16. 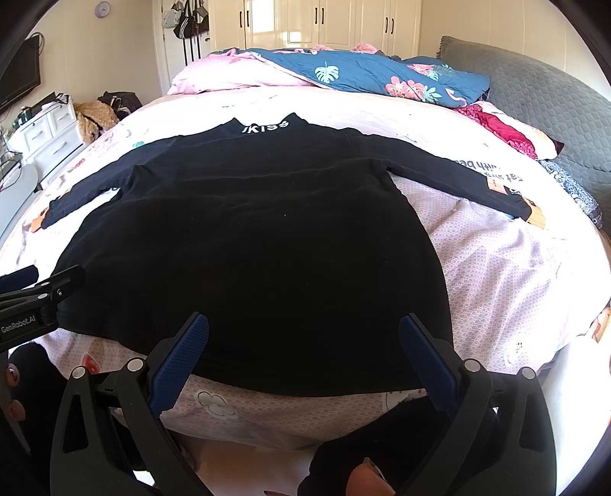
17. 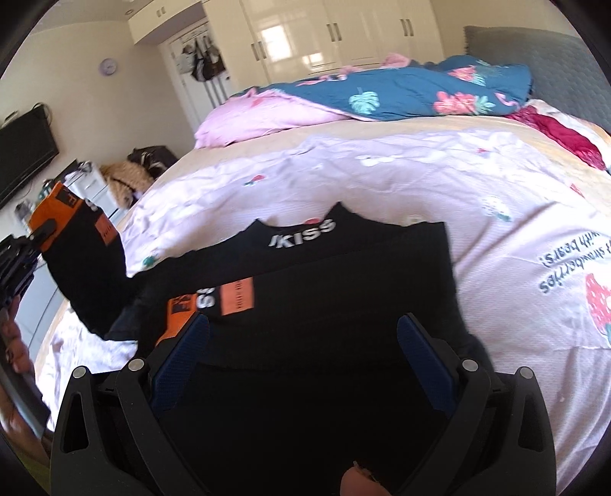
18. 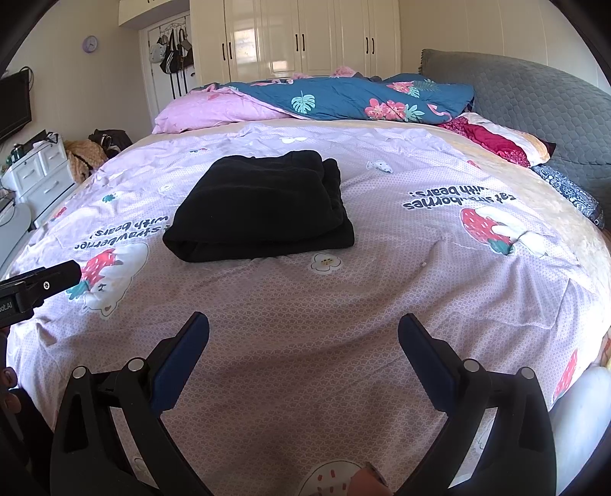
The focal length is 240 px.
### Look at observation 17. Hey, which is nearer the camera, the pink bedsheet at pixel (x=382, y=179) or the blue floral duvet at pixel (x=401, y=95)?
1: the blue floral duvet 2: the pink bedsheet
2

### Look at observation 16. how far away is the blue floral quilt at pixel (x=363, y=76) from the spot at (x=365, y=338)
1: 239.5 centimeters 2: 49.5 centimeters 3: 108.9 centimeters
3

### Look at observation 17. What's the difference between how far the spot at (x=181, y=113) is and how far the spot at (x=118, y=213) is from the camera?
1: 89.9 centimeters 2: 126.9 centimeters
2

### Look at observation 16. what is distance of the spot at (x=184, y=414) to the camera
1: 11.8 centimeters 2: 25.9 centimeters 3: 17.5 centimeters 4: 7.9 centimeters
1

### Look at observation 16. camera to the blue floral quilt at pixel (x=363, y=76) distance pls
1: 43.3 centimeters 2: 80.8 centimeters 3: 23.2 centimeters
2

